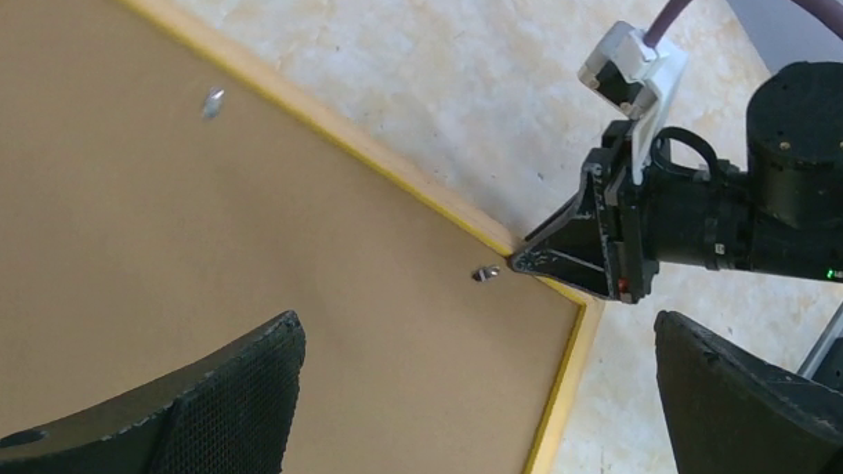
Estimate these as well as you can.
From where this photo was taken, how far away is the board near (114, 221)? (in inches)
12.7 inches.
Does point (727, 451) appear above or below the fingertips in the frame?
Below.
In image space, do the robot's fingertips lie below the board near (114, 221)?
Yes.
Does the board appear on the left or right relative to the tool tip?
Left.
